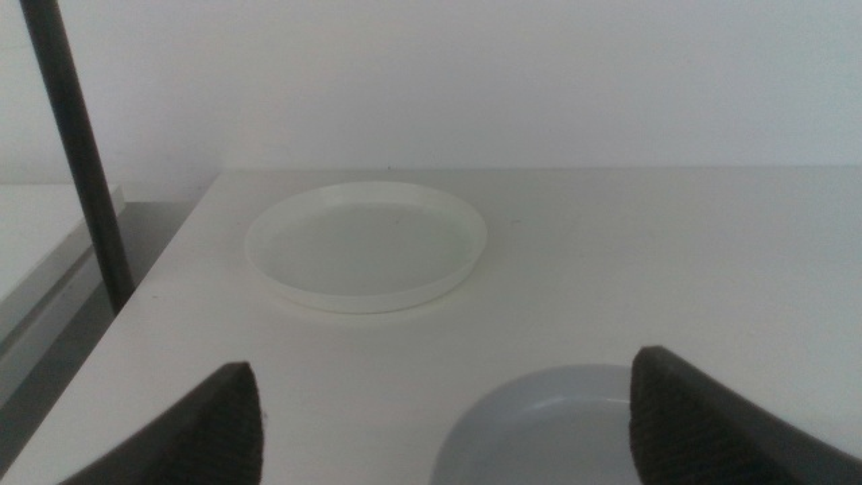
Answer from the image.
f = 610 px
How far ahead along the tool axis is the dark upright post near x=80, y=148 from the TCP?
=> 30.5 cm
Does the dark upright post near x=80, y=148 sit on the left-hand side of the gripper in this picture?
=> yes
